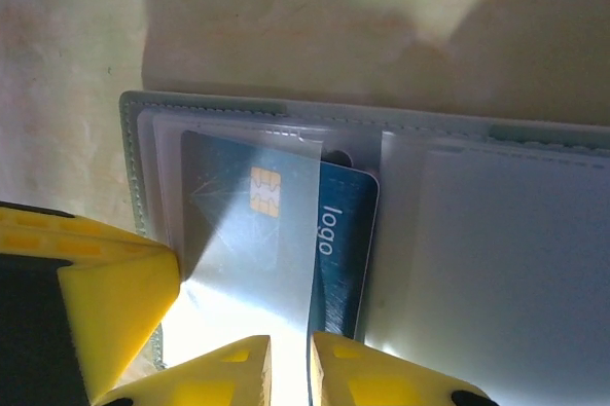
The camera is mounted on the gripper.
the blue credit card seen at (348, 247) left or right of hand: right
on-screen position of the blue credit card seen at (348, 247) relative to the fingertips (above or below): above
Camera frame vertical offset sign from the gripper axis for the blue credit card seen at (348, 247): up
